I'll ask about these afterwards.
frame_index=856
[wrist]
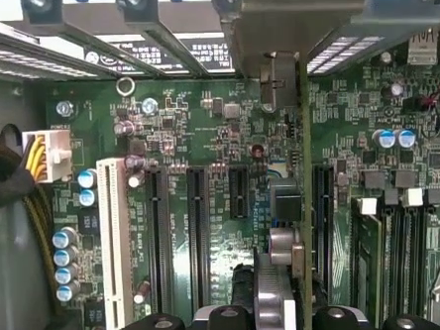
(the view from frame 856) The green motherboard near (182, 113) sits 7.6 in from the camera.
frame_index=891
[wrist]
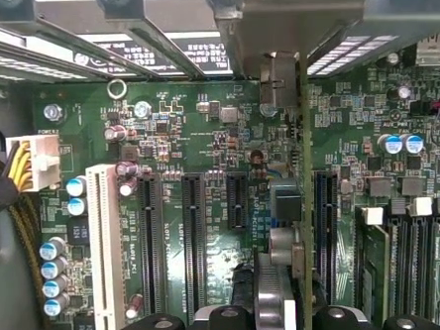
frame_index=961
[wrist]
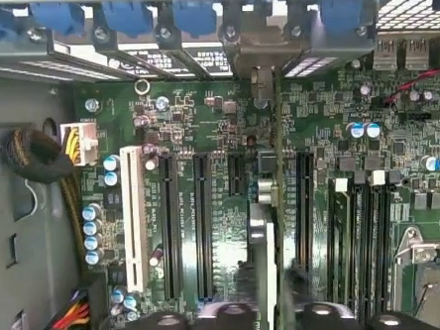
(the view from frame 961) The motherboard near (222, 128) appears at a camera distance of 9.2 in.
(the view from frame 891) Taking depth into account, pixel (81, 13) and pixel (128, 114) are 4.2 in apart.
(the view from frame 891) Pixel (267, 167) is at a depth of 7.2 in.
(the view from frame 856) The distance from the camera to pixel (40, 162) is 6.8 in.
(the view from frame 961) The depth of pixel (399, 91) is 7.9 in.
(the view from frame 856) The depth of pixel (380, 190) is 7.5 in.
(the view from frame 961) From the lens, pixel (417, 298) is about 9.4 in away.
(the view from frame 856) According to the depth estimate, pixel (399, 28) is 3.3 in from the camera.
